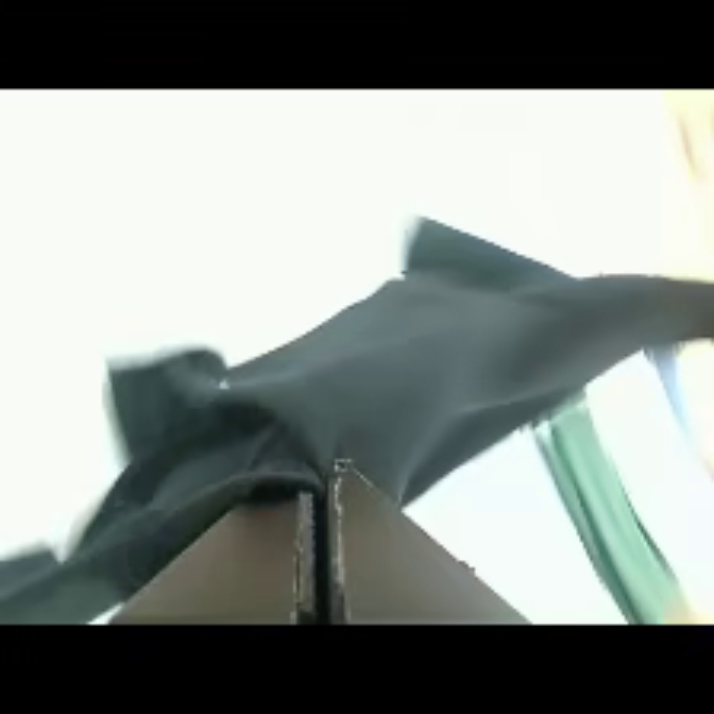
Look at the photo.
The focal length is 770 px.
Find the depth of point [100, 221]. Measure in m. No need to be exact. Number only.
0.57
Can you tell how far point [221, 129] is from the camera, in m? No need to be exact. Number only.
0.66
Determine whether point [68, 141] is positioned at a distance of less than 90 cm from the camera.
yes
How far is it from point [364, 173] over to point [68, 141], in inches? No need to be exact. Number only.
9
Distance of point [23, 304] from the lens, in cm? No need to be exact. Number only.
50
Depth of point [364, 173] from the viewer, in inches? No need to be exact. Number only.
25
